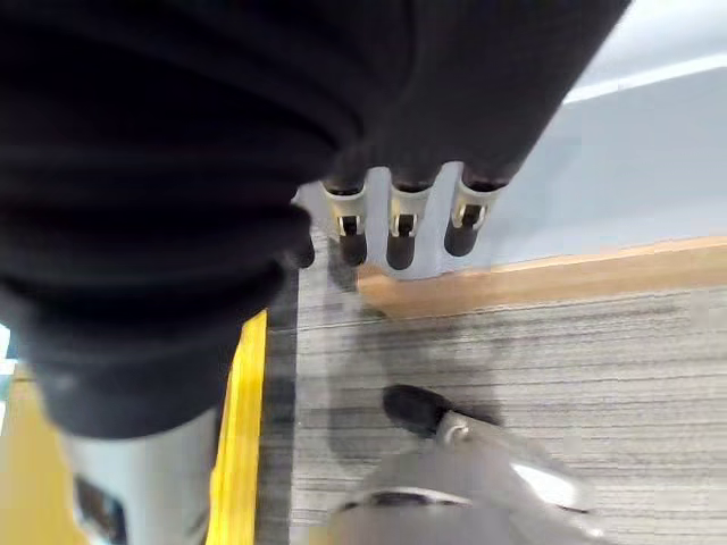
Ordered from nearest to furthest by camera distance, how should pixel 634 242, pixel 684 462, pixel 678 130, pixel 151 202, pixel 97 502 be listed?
pixel 151 202
pixel 97 502
pixel 678 130
pixel 634 242
pixel 684 462

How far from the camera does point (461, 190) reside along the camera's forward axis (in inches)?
5.01

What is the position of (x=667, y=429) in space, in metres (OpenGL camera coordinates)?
(0.444, -0.194, -0.496)

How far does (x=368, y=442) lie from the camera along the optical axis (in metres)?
0.616

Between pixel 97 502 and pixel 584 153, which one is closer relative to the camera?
pixel 97 502

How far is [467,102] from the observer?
0.065m

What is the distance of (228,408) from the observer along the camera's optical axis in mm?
486

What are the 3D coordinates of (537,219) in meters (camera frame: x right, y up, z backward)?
(0.160, 0.059, -0.303)

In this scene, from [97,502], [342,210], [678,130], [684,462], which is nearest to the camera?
[97,502]

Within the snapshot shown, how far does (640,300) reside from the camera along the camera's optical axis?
1.782 ft

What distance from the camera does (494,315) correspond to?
1.961 feet

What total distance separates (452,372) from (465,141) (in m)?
0.567

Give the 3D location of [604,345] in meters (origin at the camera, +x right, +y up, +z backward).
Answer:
(0.388, -0.084, -0.543)

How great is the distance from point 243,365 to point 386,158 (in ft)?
1.525

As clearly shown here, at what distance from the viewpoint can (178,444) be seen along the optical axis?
6.8 centimetres

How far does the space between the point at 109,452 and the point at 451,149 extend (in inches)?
3.56

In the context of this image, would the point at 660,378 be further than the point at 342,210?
Yes

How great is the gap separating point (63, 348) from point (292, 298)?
67.4cm

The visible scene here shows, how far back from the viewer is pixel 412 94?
0.061 metres

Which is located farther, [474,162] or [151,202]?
[474,162]

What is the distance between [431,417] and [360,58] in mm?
576

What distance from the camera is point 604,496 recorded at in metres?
0.500

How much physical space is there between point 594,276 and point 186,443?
1.698ft
